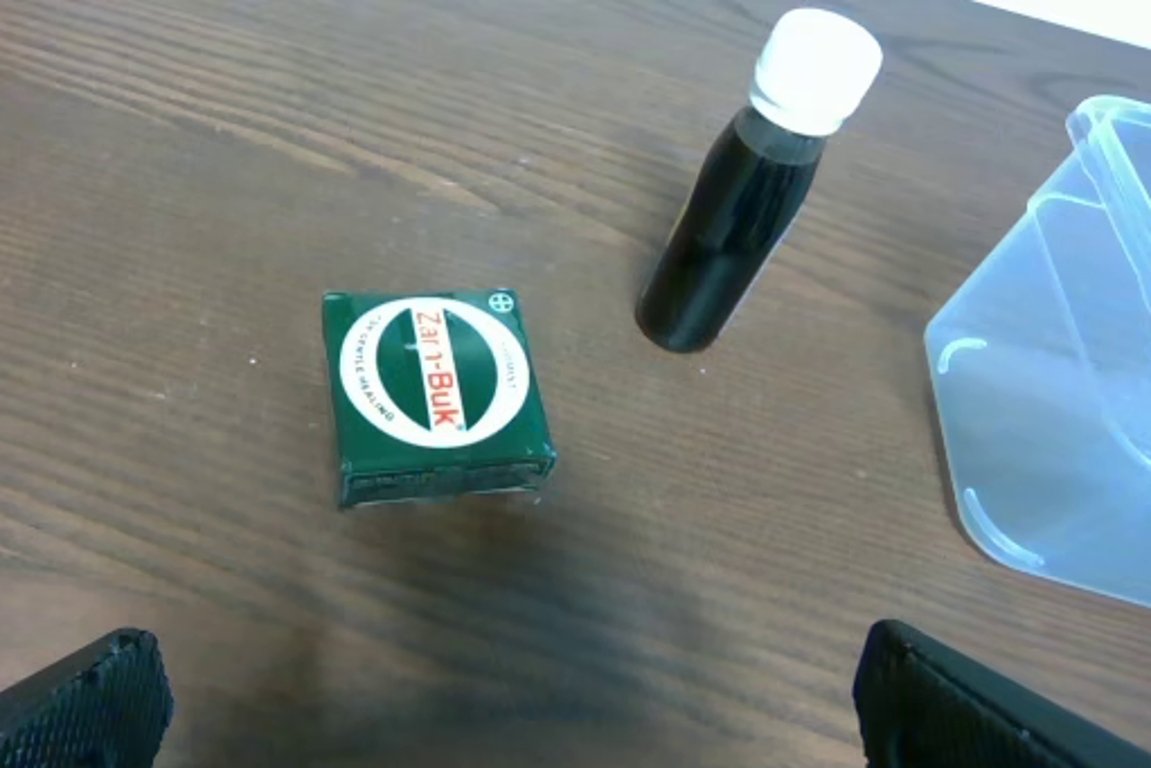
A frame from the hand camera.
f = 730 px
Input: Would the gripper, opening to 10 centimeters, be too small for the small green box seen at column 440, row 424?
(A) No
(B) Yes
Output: (A)
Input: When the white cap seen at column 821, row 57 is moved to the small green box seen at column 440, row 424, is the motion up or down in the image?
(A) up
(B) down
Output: (B)
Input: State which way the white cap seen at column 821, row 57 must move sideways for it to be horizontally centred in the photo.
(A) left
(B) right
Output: (A)
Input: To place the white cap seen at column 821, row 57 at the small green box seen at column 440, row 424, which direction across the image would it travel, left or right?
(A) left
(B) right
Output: (A)
